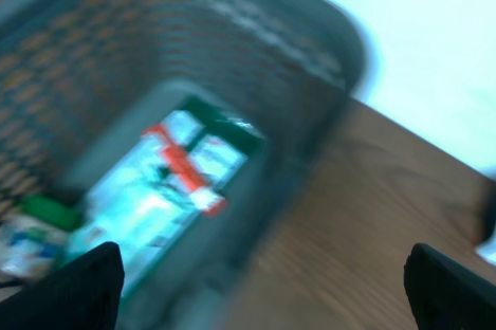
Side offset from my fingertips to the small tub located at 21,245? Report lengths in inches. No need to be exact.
left by 10

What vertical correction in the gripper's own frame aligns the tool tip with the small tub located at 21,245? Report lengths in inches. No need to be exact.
down by 8

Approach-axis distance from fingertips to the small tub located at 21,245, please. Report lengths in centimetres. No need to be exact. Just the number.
21

